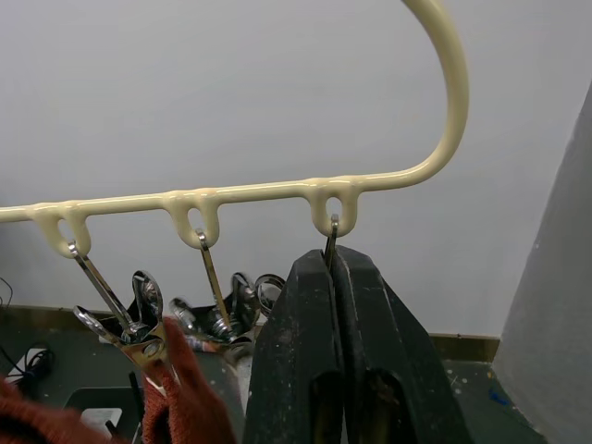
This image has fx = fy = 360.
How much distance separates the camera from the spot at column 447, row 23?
It's roughly 0.076 meters from the lens.
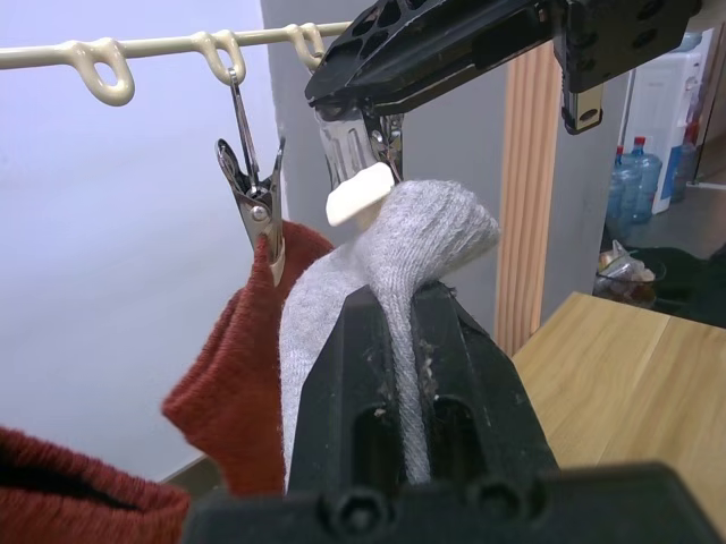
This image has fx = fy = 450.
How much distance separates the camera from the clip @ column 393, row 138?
It's roughly 0.141 meters from the lens.
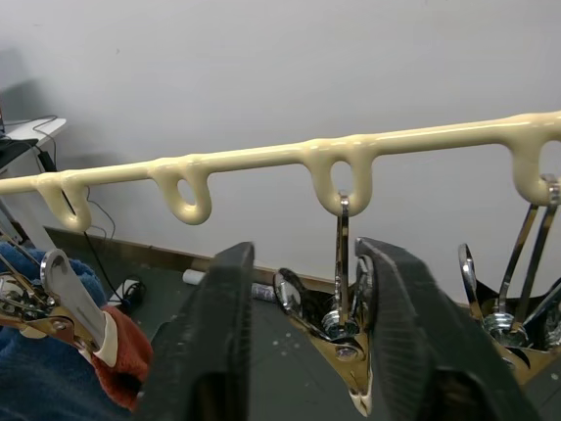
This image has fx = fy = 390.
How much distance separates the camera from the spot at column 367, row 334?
It's roughly 0.099 meters from the lens.
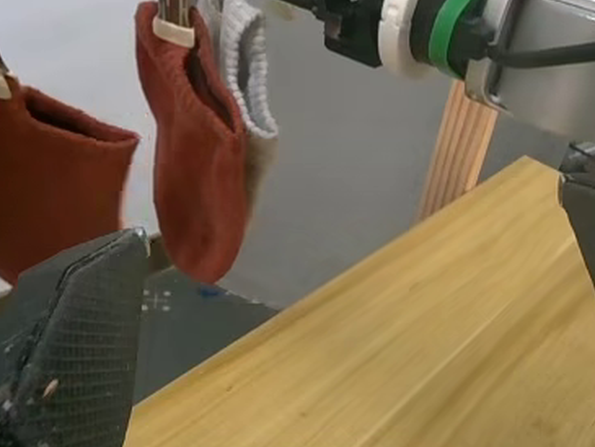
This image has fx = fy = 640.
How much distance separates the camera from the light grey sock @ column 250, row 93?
It's roughly 0.322 meters from the lens.
